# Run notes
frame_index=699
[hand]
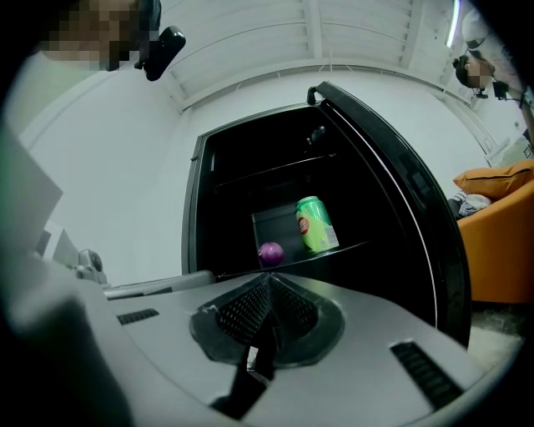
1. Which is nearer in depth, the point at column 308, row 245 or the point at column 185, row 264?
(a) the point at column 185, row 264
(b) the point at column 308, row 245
(a) the point at column 185, row 264
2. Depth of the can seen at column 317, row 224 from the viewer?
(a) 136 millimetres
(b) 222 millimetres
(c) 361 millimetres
(b) 222 millimetres
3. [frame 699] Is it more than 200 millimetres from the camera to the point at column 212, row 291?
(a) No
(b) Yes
(a) No
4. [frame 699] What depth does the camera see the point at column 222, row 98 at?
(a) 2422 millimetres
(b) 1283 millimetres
(b) 1283 millimetres
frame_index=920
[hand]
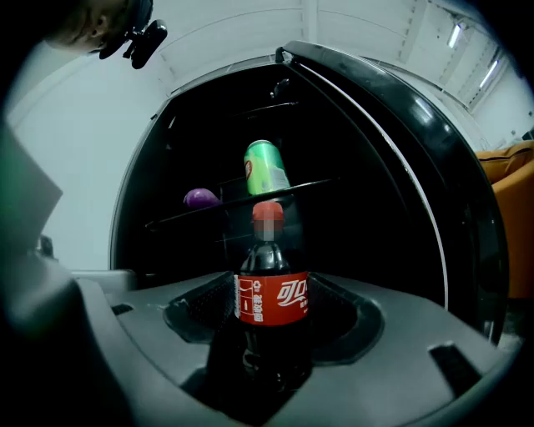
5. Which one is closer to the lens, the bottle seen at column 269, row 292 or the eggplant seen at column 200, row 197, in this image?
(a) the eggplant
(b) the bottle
(b) the bottle
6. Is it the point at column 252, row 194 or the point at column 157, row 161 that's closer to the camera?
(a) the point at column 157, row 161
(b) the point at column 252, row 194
(b) the point at column 252, row 194
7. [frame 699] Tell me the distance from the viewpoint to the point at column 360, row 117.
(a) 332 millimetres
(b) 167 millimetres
(b) 167 millimetres
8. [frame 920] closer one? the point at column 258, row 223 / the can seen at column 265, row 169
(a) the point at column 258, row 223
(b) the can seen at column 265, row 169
(a) the point at column 258, row 223
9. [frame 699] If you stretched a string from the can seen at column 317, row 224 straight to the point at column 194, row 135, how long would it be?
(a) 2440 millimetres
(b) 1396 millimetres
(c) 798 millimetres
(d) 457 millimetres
(b) 1396 millimetres
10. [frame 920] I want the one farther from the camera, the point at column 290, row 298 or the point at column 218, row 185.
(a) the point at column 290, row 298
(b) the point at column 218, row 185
(b) the point at column 218, row 185
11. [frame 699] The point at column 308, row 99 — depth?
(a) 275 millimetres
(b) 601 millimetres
(a) 275 millimetres
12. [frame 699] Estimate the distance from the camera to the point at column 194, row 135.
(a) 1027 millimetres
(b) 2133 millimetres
(a) 1027 millimetres
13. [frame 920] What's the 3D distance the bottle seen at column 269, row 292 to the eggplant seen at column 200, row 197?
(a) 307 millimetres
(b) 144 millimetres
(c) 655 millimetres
(b) 144 millimetres
